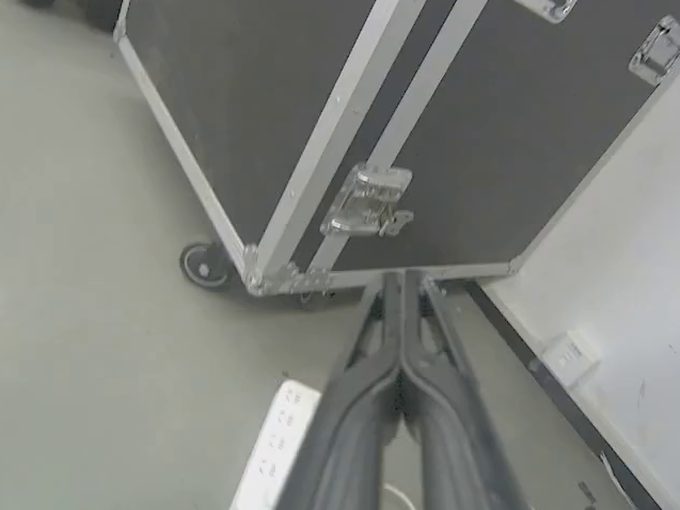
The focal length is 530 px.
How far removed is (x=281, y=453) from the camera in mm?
784

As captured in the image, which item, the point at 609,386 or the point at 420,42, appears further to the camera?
the point at 609,386

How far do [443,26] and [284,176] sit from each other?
0.319 meters

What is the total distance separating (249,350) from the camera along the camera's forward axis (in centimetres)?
95.3

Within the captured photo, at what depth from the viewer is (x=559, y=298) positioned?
1228 millimetres

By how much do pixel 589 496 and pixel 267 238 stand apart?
824 millimetres

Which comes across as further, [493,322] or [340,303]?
[493,322]

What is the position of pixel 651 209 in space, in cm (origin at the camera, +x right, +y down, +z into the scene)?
(68.2, -9.9, 106.6)

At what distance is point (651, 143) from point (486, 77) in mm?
539

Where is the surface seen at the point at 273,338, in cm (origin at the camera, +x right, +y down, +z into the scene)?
(-12.2, 15.9, 100.1)

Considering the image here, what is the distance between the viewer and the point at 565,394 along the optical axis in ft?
3.893

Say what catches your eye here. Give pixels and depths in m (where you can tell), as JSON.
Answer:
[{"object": "white power strip", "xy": [273, 453], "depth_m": 0.784}, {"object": "dark flight case", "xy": [477, 43]}]

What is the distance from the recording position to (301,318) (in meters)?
1.080

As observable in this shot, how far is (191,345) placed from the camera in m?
0.909

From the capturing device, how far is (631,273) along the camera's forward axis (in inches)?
43.03

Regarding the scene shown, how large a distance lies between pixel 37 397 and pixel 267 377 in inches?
13.08

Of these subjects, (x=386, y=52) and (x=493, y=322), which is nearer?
(x=386, y=52)

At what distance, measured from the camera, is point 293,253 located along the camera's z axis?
2.794 feet
